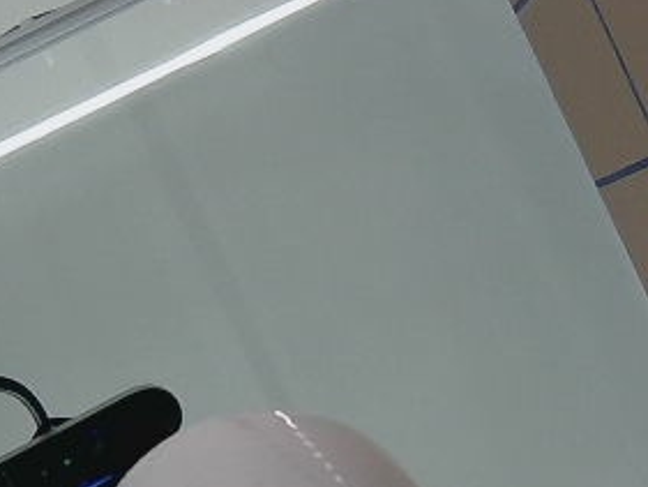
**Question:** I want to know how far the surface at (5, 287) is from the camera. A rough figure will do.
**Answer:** The depth is 250 centimetres.

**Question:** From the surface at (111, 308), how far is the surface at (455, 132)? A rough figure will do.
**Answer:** It comes to 91 centimetres.

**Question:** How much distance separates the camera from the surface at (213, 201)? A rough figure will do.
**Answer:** Maybe 254 centimetres.

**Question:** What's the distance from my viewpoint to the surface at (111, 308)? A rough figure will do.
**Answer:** 251 centimetres or so.

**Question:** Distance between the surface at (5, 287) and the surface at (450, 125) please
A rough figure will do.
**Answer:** About 111 centimetres, straight-line.

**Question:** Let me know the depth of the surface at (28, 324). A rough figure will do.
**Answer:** Somewhere near 249 centimetres.

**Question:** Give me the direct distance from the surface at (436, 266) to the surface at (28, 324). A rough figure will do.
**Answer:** I'd say 97 centimetres.

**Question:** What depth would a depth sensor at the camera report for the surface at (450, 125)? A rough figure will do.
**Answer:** Looks like 259 centimetres.

